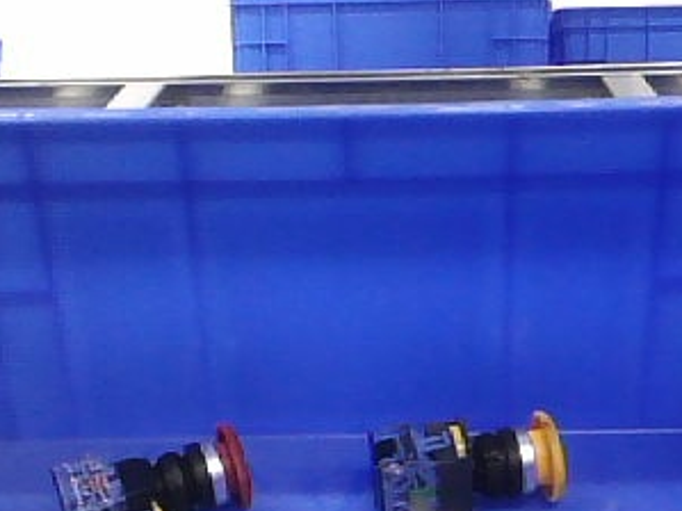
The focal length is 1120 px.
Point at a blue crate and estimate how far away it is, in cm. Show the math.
Location: (423, 19)
Edge pixels: (234, 26), (549, 20)
Size in the image = sqrt((549 - 234)^2 + (26 - 20)^2) = 315 px
Real size ≈ 42.3 cm
Distance = focal length * real size / size in the image = 1120 * 42.3 / 315 = 150.4 cm
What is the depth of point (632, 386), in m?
0.521
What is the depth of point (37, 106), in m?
1.125
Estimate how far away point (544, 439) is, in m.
0.477
